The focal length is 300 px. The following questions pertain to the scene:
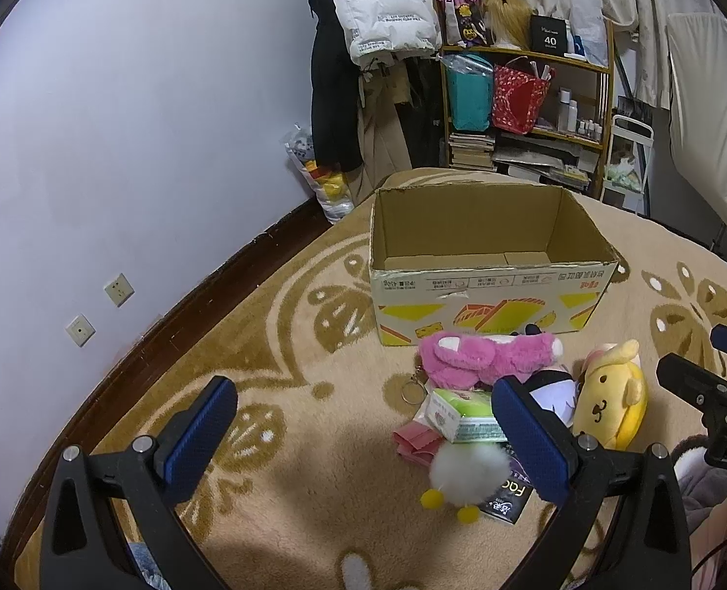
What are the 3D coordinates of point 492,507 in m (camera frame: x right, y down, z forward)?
(0.098, 0.162, 0.171)

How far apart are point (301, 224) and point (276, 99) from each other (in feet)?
1.965

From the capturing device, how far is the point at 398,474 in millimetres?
217

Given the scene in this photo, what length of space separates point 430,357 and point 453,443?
2.92 inches

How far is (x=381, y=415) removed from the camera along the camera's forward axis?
258 mm

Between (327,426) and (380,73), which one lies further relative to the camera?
(380,73)

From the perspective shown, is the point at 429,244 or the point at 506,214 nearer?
the point at 506,214

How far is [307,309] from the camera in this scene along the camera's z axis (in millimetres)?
383

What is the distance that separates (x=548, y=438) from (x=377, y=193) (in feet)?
1.018

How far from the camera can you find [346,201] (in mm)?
1266

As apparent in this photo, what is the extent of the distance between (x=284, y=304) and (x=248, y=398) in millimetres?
140

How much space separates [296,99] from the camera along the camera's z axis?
1.079 metres

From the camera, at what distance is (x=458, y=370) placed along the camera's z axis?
0.719ft

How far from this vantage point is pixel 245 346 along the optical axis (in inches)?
13.74

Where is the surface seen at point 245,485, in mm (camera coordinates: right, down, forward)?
(-107, 173, 218)

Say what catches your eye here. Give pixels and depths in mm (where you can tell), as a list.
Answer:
- green tissue pack (461, 414): 179 mm
- pink pouch (417, 441): 207 mm
- white wall (124, 143)
- yellow dog plush (610, 401): 155 mm
- cluttered shelf (525, 95): 776 mm
- white pom-pom toy (466, 471): 174 mm

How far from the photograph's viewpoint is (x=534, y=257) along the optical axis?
372 mm
